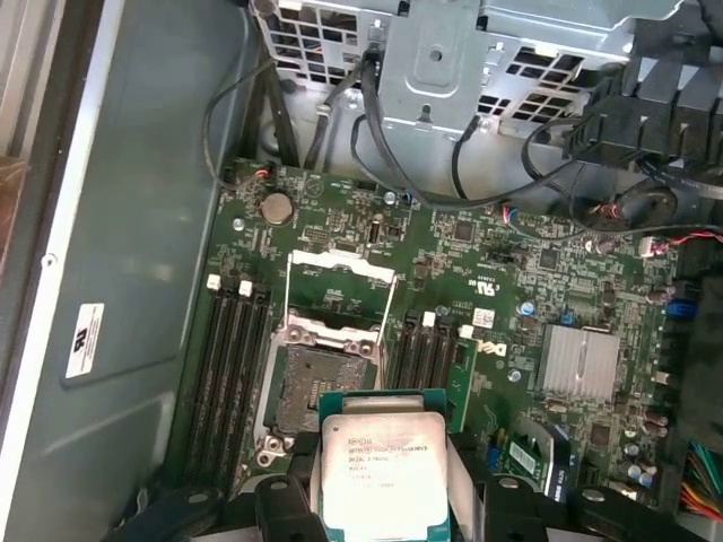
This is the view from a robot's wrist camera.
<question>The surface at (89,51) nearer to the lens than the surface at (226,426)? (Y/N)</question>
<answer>Y</answer>
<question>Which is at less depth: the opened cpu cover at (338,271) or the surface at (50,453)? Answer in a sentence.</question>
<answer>The surface at (50,453) is in front.</answer>
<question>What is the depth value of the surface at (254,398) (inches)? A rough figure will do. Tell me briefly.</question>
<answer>Roughly 11 inches.</answer>
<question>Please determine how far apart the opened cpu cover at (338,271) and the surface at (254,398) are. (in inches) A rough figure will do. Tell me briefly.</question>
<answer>Roughly 4 inches.</answer>
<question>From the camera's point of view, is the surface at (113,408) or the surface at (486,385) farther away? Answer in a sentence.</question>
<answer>It's the surface at (486,385).</answer>
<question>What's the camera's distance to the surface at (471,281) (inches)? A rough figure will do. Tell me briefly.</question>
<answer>Somewhere near 12 inches.</answer>
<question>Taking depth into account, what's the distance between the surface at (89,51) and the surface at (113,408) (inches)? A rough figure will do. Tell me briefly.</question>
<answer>Around 6 inches.</answer>
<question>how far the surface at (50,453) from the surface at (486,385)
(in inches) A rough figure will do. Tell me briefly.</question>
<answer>About 9 inches, straight-line.</answer>
